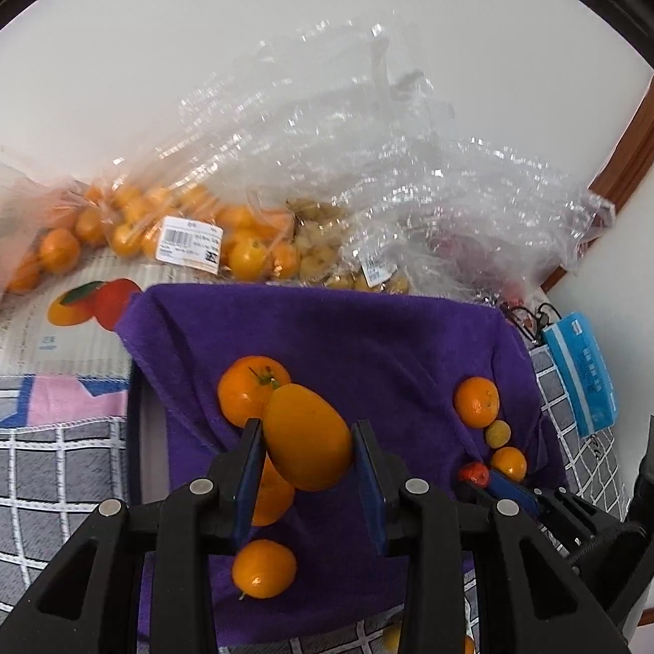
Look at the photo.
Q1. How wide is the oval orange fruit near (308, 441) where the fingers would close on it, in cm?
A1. around 3.9 cm

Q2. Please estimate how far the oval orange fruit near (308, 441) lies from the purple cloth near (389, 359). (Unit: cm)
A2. around 14.8 cm

